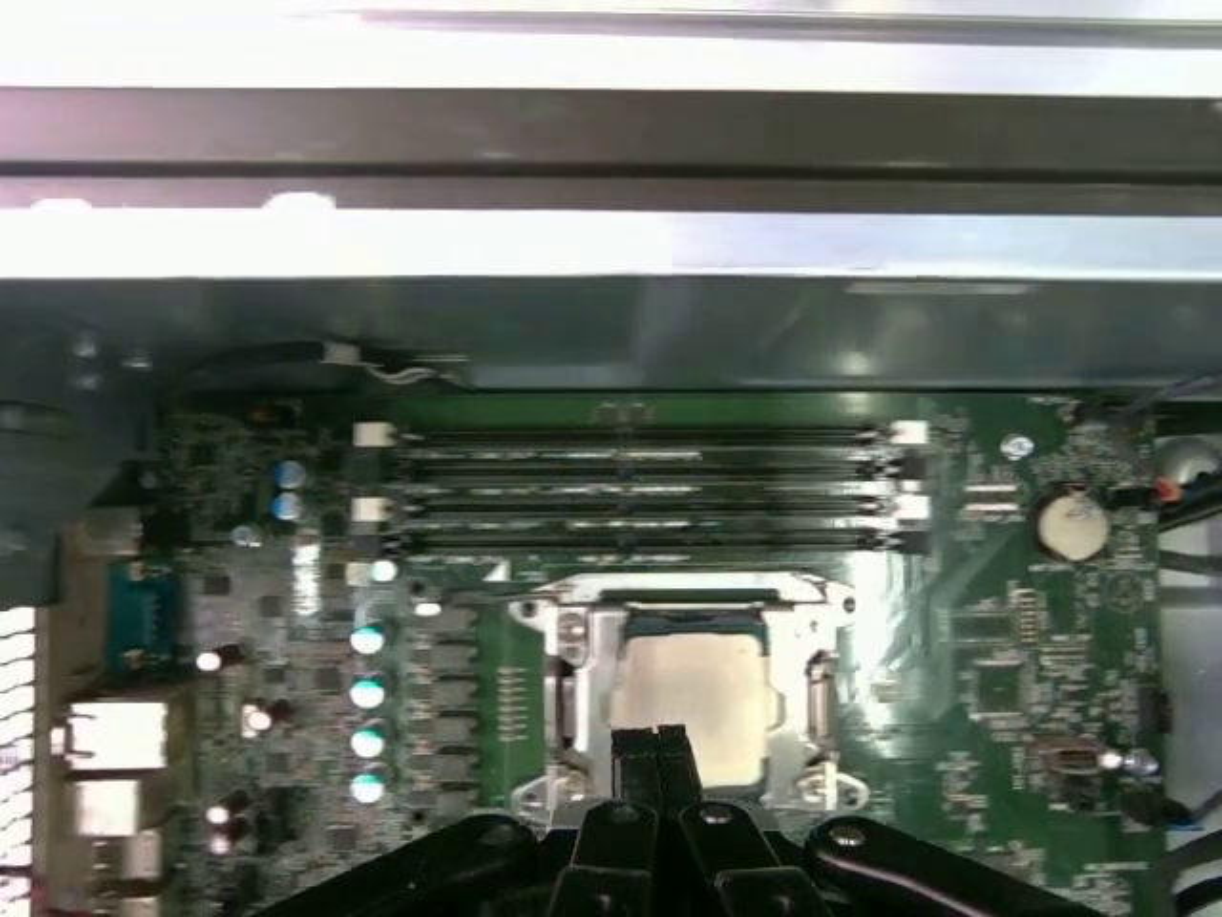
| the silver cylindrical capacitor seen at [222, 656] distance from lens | 21 centimetres |
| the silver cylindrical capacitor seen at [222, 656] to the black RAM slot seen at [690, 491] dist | 14 centimetres |
